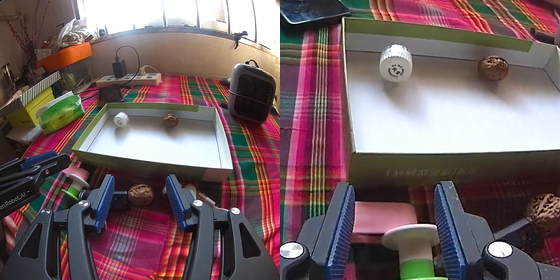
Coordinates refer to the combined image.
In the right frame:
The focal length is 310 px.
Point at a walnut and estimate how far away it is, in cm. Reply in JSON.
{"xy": [493, 66], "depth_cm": 27.3}
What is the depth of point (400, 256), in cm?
14.2
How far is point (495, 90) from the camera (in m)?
0.283
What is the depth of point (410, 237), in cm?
14.3
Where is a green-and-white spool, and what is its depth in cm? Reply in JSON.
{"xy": [413, 258], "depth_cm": 13.7}
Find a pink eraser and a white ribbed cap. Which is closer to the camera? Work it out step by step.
Pink eraser: at (384, 217), depth ≈ 15.2 cm
White ribbed cap: at (395, 62), depth ≈ 24.6 cm
Compare the depths: 15.2 < 24.6
Closer to the camera: pink eraser
